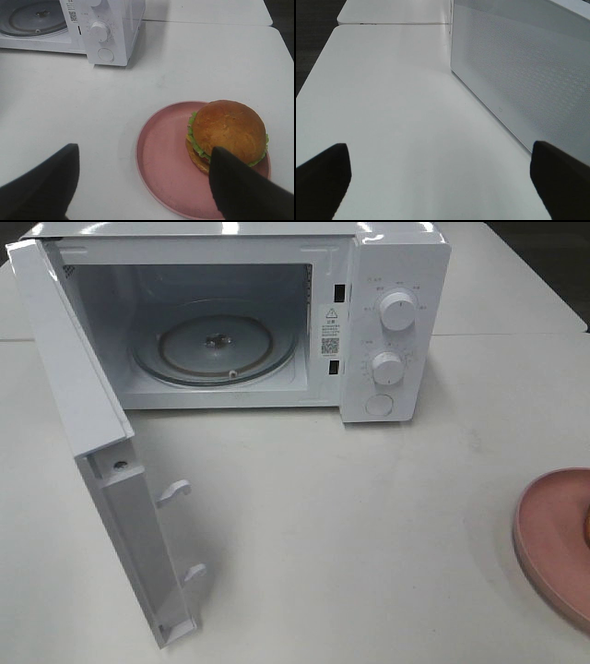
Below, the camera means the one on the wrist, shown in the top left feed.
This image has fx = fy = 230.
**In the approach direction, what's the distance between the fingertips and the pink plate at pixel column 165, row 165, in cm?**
About 21.3 cm

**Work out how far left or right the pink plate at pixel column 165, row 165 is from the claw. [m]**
Right by 0.035 m

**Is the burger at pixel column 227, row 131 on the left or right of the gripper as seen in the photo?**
Right

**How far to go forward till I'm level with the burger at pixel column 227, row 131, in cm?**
About 16.9 cm

